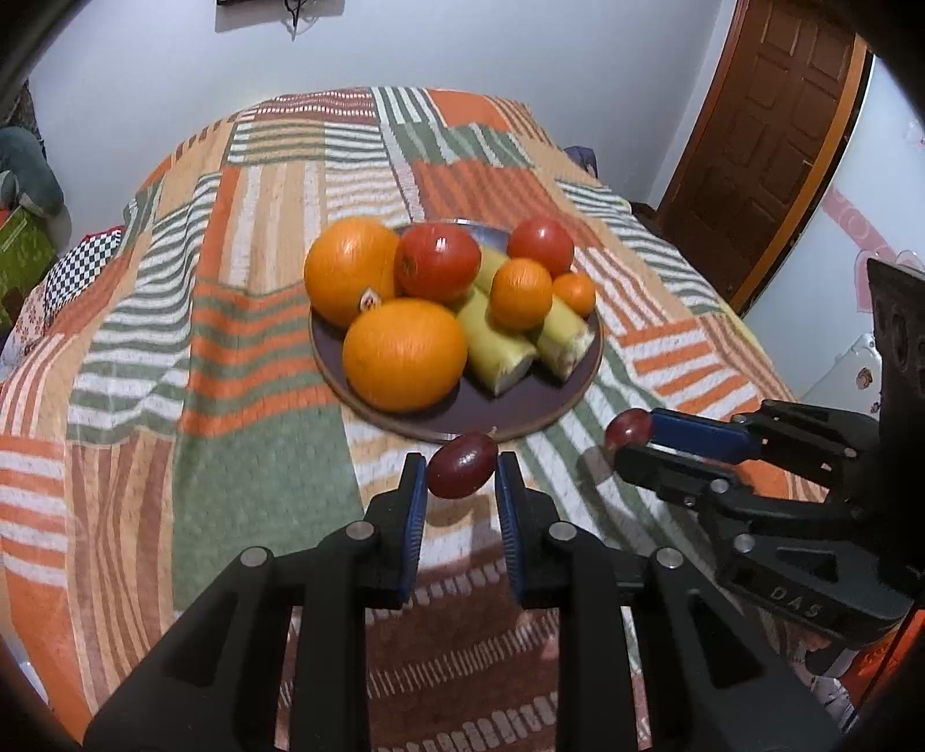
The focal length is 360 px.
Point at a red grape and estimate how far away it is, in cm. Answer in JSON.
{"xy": [463, 466], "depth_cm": 11.7}
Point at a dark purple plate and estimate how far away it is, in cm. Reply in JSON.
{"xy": [509, 417], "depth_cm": 18.9}
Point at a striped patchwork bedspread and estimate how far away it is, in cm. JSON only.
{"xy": [243, 452], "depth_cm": 16.3}
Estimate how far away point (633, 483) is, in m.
0.13
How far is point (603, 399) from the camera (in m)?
0.20
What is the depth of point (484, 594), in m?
0.13
